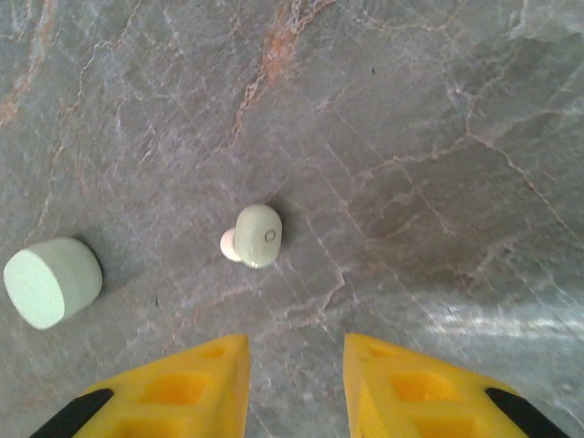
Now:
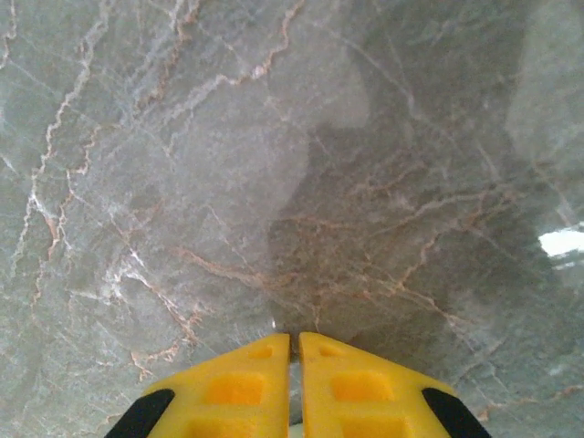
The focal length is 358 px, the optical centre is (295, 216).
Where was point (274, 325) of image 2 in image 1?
moved
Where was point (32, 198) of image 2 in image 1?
out of view
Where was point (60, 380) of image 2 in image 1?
out of view
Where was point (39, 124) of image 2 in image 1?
out of view
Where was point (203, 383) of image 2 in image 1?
on the gripper
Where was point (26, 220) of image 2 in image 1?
out of view
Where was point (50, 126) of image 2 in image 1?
out of view
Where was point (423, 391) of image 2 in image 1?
on the gripper
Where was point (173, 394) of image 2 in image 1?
on the gripper
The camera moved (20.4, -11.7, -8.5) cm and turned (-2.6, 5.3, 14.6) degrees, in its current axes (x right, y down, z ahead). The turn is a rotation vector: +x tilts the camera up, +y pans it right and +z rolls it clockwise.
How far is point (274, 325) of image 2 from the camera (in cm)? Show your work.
In image 1: it moved, so can't triangulate
Depth ≈ 9.1 cm
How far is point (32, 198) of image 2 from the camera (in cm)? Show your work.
In image 1: out of view, so can't triangulate
Depth ≈ 9.7 cm
